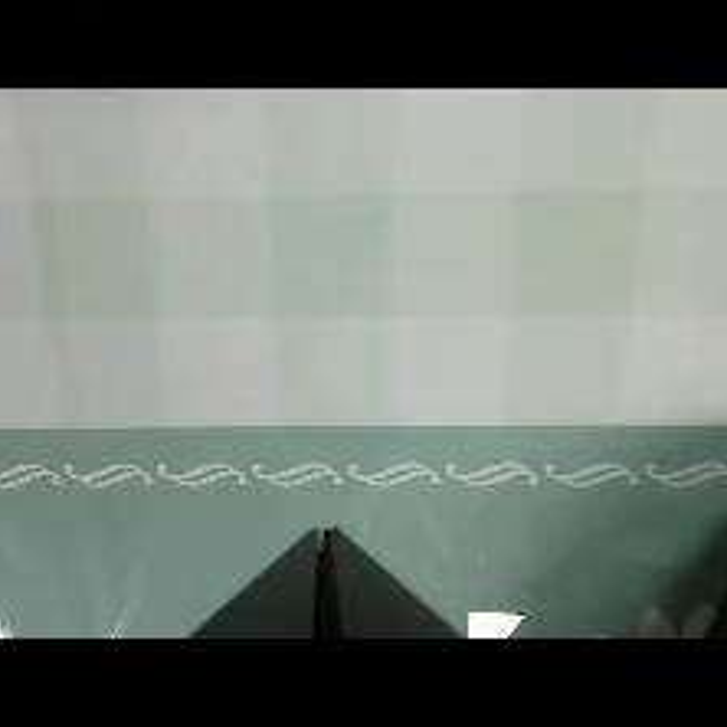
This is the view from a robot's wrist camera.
What distance is the spot at pixel (194, 545) from the camera at? Give it in m. No need to be exact. Just the number.
0.30

Give the 3D distance separating the spot at pixel (591, 610) and the spot at pixel (430, 548). Give it in m. No need to be exact. Just the number.
0.07

What's the range from the camera to the spot at pixel (509, 479)? Give it in m. No need to be exact. Just the number.
0.29

the depth at the spot at pixel (643, 270)? Give it in m. No need to be exact. Just the number.
0.27

What depth does the camera see the spot at pixel (410, 302) at? Give it in m. No need to be exact. Just the number.
0.27

